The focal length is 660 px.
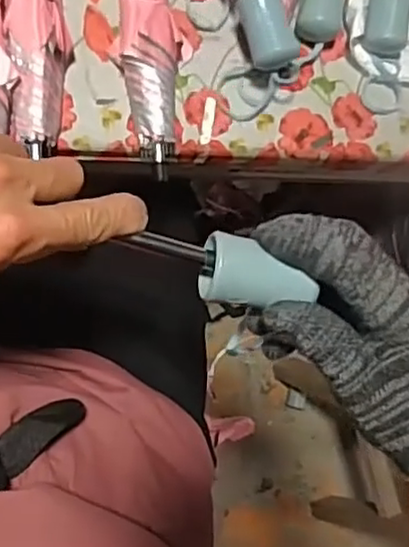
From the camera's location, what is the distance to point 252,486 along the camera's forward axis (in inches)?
51.76

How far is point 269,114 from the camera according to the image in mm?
591

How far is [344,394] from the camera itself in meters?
0.341

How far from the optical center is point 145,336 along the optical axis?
2.037ft

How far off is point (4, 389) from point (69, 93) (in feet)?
0.851

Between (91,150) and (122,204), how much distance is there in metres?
0.254

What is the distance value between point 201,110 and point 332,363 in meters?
0.311

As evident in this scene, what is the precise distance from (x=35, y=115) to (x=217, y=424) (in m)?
0.887

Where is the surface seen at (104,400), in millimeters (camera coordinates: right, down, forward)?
(-78, 98, 508)

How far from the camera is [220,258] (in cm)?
33.4

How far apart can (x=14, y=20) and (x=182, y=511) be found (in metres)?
0.400

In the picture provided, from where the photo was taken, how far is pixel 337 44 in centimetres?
60.7

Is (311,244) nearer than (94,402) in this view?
Yes

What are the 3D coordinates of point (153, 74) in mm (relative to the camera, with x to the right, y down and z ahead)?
(-42, -160, 535)

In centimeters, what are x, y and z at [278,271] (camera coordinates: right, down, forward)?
(3.7, -0.1, 34.0)

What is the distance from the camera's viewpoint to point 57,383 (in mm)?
500

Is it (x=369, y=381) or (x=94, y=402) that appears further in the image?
(x=94, y=402)

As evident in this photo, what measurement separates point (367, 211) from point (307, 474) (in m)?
0.532

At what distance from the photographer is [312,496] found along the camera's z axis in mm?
1310

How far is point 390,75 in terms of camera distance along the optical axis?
1.973ft
